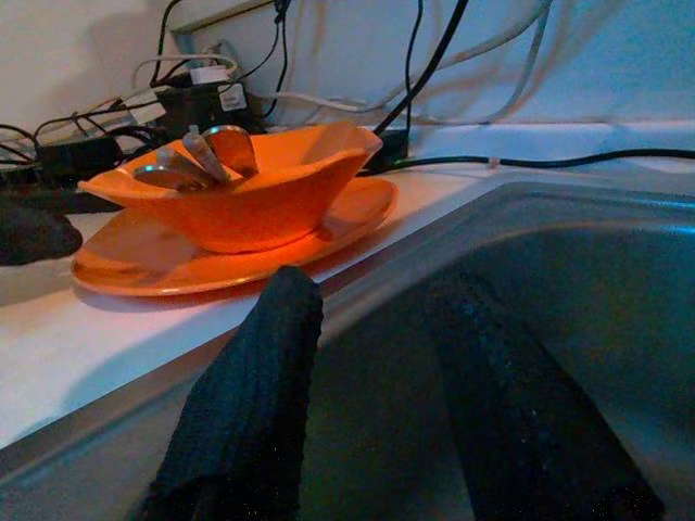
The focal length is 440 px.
Question: What is the distance between the camera and the spot at (331, 268)? Answer in millimetres. Return JSON.
Answer: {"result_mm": 246}

Question: How far from the camera would you say the spot at (584, 239) is? Answer in millimetres. Return JSON.
Answer: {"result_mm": 283}

Question: Measure how far the spot at (81, 371) and the spot at (331, 268) are from each other. Answer in millimetres. Return JSON.
Answer: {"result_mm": 127}

